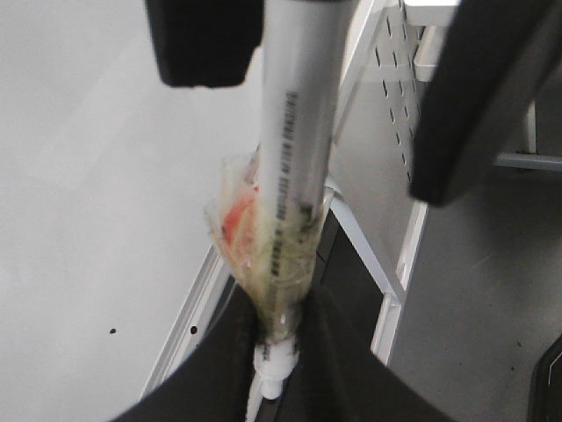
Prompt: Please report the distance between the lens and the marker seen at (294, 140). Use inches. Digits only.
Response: 2.9

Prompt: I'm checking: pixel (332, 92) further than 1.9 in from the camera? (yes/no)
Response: yes

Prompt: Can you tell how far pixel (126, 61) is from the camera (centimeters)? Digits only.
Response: 15.7

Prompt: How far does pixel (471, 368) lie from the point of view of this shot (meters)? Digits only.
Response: 0.891

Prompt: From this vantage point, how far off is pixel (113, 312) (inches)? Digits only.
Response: 6.9

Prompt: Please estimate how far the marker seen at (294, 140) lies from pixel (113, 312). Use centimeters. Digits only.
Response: 13.5

